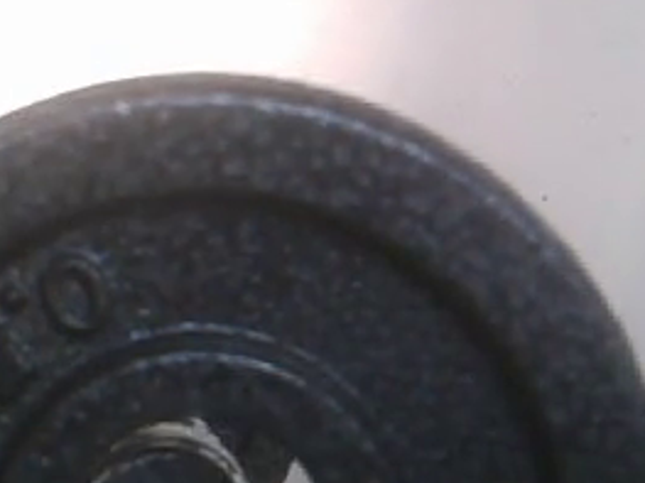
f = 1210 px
nearer to lens (the point at column 116, row 342 / the point at column 40, row 64): point at column 116, row 342
the point at column 170, row 163/the point at column 486, row 11 farther from lens: point at column 486, row 11
depth of the point at column 244, row 229 (centimeters): 9.7
camera-to-point at column 207, row 190 distance (centimeters): 9.6
distance from the point at column 116, row 342 to the point at column 207, row 190 (centimeters): 1.4
distance from camera to the point at column 84, row 398 (centimeters): 9.4
the point at column 244, row 229 distance from the point at column 170, row 163 (centimeters): 0.8
